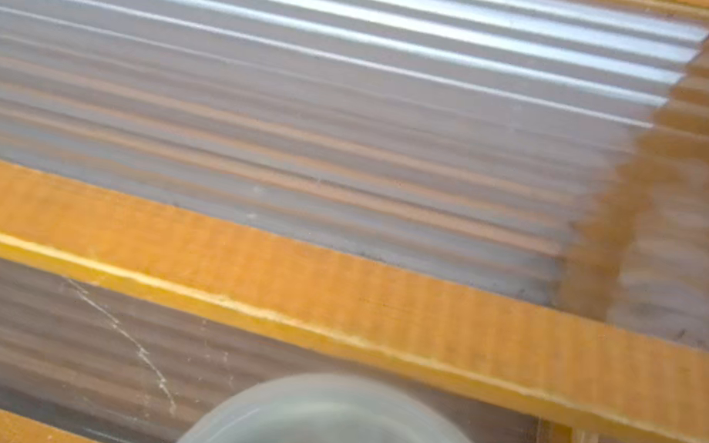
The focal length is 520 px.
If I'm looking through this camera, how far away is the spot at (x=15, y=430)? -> 22.0 cm
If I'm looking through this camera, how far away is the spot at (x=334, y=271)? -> 11.1 cm
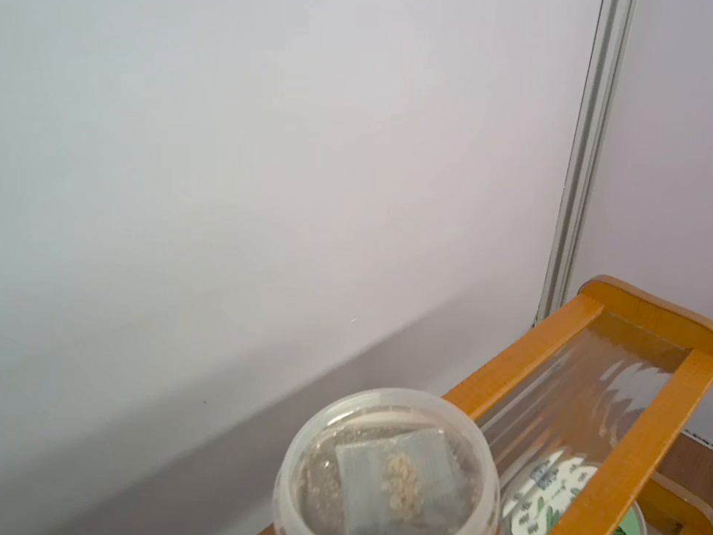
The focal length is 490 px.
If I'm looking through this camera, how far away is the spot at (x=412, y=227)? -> 48.5 cm
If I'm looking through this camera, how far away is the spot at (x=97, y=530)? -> 38.9 cm
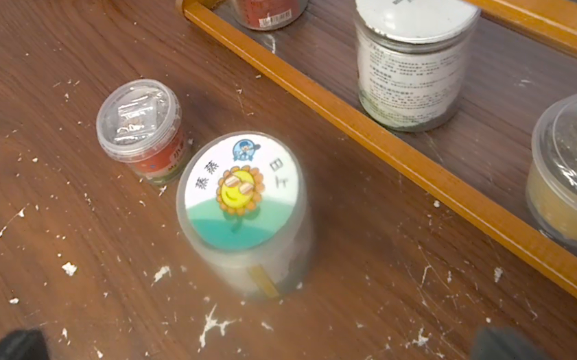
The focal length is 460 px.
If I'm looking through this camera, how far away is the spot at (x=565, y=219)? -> 30.7 cm
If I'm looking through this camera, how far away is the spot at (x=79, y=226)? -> 40.9 cm
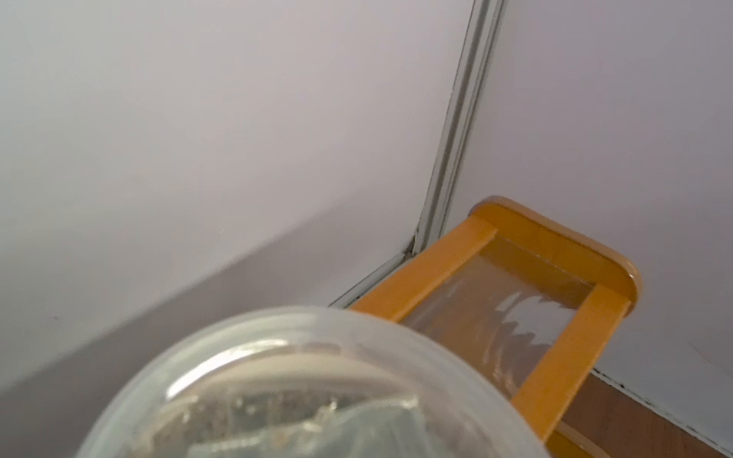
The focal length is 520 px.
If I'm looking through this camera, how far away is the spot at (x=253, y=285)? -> 53.0 cm
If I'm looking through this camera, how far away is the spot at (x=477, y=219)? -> 34.6 cm
